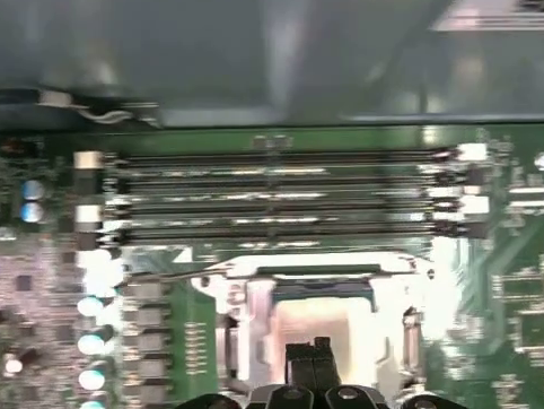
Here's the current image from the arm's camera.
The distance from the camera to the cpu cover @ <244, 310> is 18.2 cm.
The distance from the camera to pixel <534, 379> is 19.0 cm.
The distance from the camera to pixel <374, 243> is 18.6 cm.
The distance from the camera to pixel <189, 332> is 18.8 cm.
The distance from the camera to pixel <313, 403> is 10.7 cm.
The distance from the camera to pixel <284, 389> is 11.4 cm.
